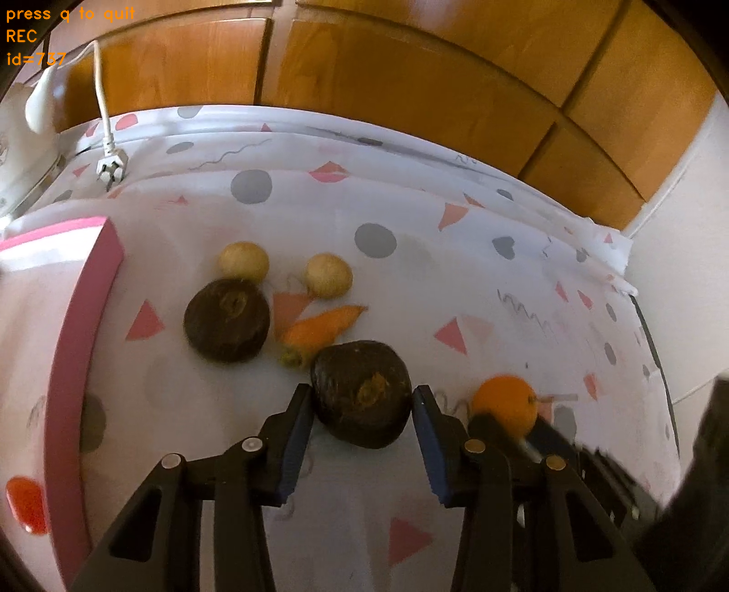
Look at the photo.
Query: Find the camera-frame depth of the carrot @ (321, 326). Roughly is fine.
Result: Depth: 0.14 metres.
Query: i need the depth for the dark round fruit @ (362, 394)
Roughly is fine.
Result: About 0.10 metres from the camera.
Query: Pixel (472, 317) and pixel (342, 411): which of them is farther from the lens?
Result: Pixel (472, 317) sits farther back.
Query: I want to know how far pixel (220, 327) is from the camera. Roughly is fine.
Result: I'd say 0.11 metres.
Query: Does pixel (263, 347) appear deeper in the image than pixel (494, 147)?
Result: no
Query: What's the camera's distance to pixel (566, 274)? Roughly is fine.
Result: Around 0.27 metres.
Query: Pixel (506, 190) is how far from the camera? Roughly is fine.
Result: Looks like 0.33 metres.
